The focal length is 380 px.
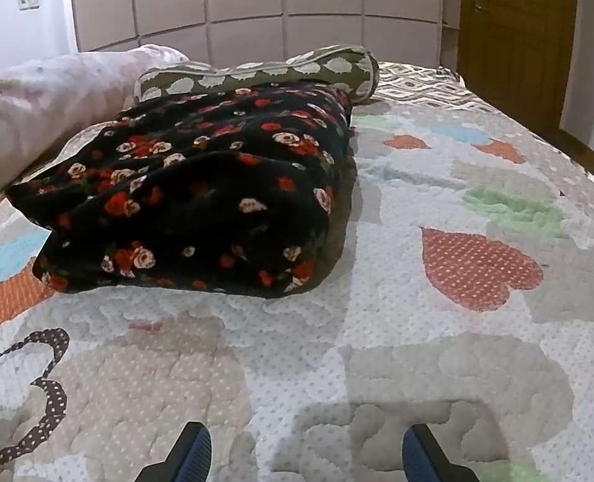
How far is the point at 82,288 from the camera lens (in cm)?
24.6

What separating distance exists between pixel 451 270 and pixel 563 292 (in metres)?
0.087

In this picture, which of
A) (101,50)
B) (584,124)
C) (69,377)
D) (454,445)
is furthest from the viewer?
(584,124)

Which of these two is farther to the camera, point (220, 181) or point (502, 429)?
point (220, 181)

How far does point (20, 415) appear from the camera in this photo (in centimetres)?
15.3

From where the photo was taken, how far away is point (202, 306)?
0.222 m

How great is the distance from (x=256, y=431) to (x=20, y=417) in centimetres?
13.7

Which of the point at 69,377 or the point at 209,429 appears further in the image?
the point at 69,377

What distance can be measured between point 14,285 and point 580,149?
3.367 m

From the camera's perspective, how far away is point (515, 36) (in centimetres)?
230.0

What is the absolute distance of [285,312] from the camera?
0.211m

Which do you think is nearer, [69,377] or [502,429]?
[502,429]

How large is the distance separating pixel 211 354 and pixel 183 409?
0.118ft

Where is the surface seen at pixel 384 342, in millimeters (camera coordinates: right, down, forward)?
(46, 52, 189)

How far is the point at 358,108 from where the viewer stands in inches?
25.40

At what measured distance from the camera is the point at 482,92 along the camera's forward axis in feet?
8.522

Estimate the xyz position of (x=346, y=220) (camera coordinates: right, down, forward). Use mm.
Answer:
(38, -17, 297)

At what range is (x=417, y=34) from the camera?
1922mm

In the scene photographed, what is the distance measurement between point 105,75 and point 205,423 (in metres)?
0.870

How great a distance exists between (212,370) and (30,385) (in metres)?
0.118

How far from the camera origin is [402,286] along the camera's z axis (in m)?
0.227

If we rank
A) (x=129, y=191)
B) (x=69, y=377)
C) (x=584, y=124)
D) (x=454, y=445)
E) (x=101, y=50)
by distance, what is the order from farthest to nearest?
(x=584, y=124) → (x=101, y=50) → (x=129, y=191) → (x=69, y=377) → (x=454, y=445)

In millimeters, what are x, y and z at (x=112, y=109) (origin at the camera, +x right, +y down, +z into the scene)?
(-432, -336, 800)
